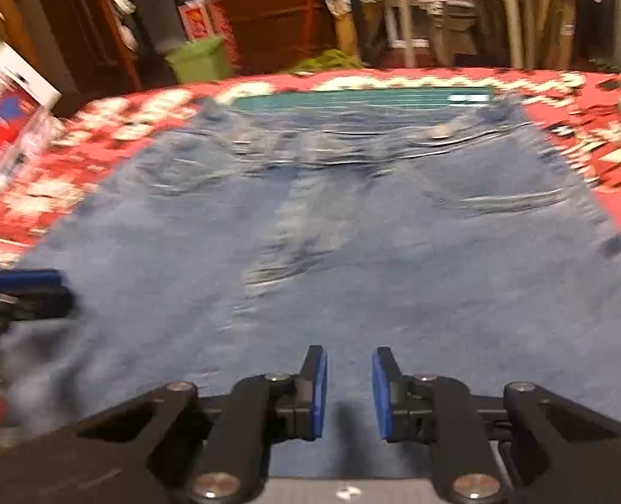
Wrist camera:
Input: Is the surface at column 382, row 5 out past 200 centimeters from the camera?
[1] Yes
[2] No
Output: [2] No
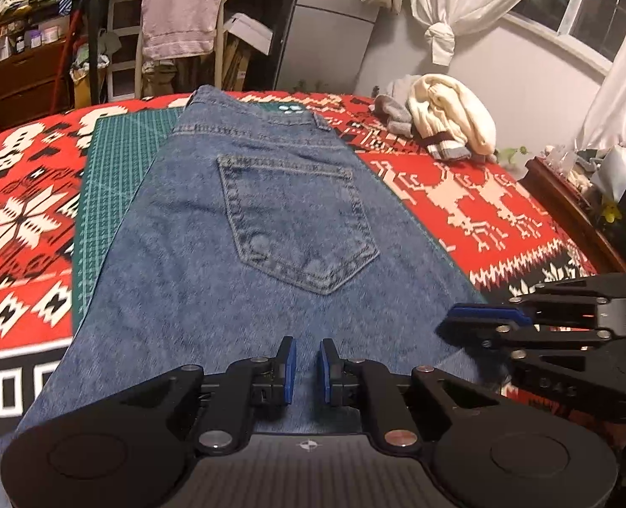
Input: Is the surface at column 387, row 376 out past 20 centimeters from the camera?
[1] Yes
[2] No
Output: [2] No
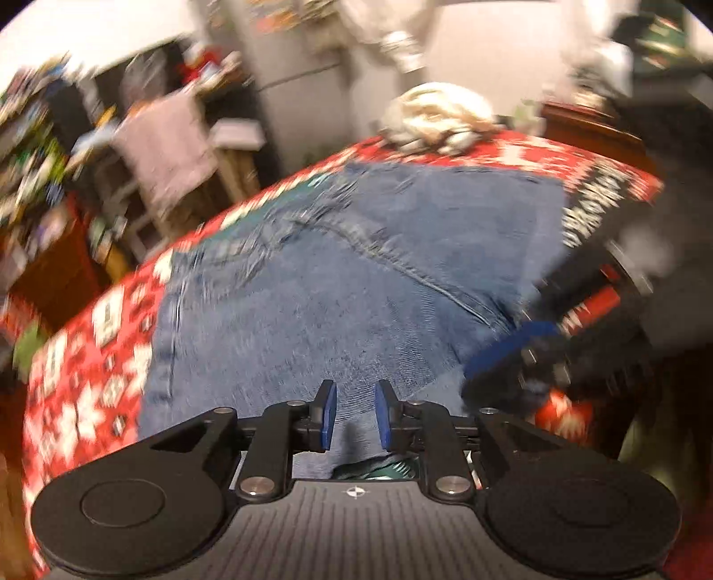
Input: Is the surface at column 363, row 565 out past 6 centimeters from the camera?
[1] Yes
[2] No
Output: [2] No
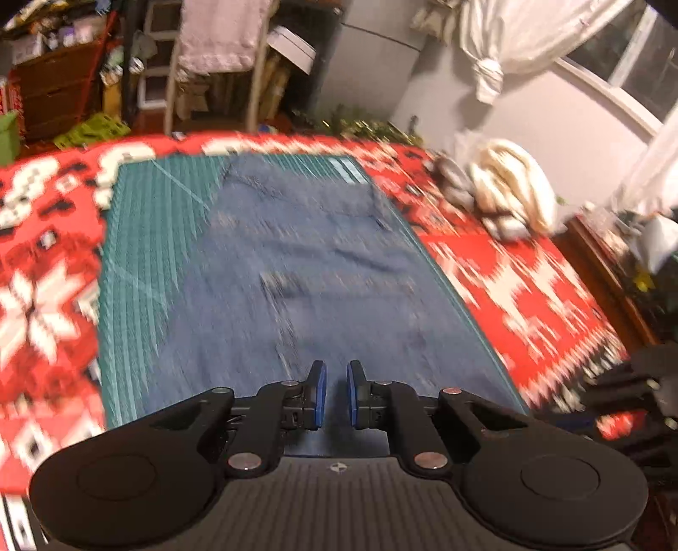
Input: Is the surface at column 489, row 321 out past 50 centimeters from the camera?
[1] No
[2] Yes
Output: [1] No
